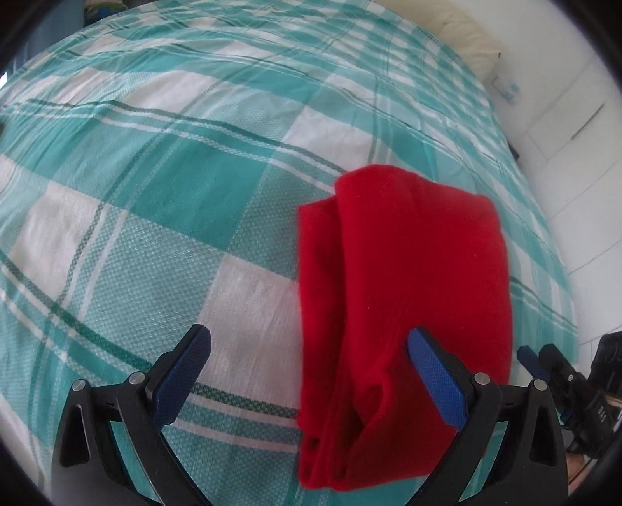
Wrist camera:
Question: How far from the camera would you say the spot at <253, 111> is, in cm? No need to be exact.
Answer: 18 centimeters

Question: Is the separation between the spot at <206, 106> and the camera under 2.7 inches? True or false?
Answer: false

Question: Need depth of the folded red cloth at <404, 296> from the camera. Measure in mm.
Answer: 129 millimeters

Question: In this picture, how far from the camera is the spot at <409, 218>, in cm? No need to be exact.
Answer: 15 centimeters

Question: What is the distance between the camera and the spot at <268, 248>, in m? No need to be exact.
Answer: 0.14 meters

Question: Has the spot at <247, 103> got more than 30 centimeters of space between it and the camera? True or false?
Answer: false

